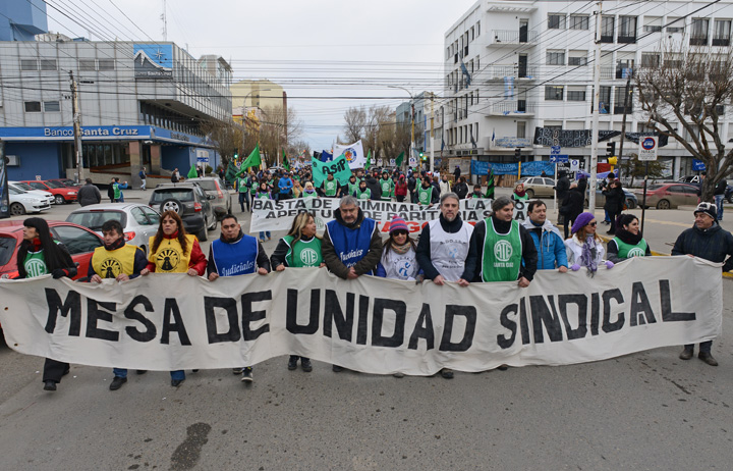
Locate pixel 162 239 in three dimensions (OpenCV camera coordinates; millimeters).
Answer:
(-2059, 36, 5008)

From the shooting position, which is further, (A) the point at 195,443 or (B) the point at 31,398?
(B) the point at 31,398

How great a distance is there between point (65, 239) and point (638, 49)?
57525mm

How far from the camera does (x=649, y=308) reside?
5375mm

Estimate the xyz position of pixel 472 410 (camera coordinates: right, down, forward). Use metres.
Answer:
(0.90, 1.48, 4.22)

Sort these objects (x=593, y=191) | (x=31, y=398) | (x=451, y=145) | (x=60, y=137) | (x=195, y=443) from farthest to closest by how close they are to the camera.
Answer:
(x=451, y=145) → (x=60, y=137) → (x=593, y=191) → (x=31, y=398) → (x=195, y=443)

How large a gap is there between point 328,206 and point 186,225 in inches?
157

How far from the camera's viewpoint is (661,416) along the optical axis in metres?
4.07

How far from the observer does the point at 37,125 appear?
4747 cm

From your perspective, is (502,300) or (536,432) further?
(502,300)

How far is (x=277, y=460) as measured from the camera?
11.5 feet

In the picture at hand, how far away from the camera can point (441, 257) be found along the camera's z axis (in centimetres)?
506

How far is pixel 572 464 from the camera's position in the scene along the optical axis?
3.42 m

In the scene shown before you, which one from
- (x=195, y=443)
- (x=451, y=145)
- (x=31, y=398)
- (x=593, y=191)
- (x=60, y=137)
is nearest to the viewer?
(x=195, y=443)

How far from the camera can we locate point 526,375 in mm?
4902

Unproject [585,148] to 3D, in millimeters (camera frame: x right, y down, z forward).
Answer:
(22425, -8897, 50750)

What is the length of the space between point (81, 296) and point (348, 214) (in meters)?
2.73

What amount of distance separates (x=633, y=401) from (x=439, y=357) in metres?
1.73

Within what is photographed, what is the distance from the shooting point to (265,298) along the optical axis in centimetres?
494

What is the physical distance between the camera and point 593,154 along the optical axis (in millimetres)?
17297

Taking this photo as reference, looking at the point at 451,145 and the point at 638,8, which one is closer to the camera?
the point at 638,8

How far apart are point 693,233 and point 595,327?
1.67 metres

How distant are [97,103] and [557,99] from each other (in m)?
45.3
